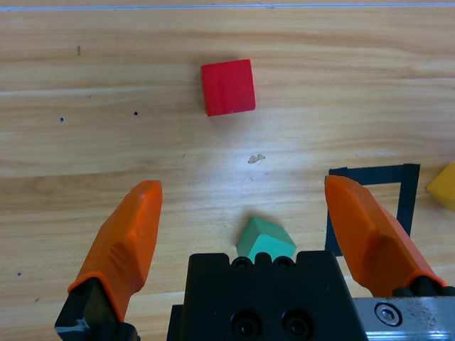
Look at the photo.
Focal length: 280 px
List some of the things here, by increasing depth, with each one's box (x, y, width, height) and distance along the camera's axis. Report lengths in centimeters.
red cube: [201, 60, 55, 57]; 22.3 cm
green block: [237, 217, 59, 46]; 25.7 cm
yellow block: [427, 163, 28, 49]; 29.6 cm

